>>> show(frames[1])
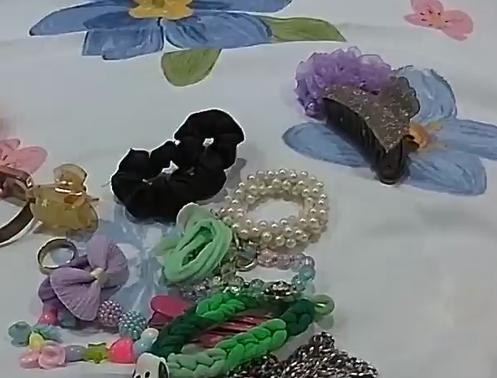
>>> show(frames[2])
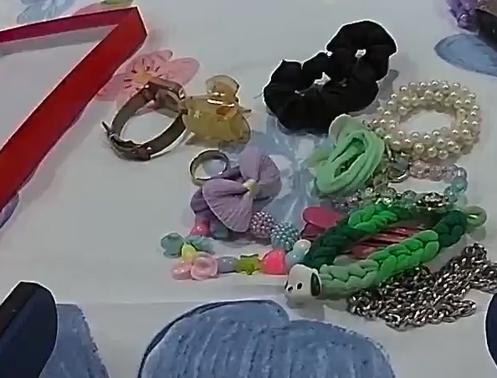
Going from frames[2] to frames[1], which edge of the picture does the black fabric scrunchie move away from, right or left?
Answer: right
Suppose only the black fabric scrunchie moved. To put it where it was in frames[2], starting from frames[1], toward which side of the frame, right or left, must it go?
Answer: right
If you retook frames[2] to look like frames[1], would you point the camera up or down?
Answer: up
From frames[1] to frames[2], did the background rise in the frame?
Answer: yes
